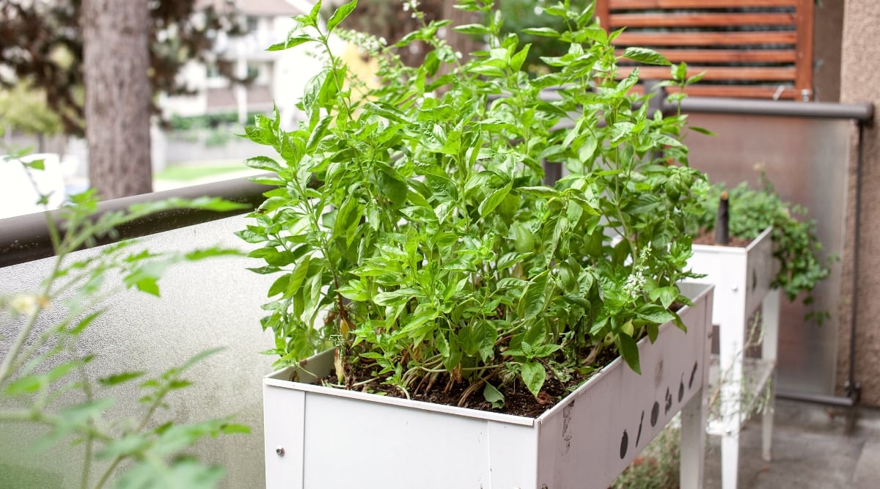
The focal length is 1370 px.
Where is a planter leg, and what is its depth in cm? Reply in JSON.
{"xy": [771, 357], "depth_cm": 461.1}
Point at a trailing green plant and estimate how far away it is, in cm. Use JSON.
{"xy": [784, 234], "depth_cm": 459.0}
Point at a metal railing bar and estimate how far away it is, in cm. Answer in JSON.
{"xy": [774, 107], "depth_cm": 488.3}
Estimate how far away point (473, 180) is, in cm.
283.7
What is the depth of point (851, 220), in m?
4.899
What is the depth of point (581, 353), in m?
3.054
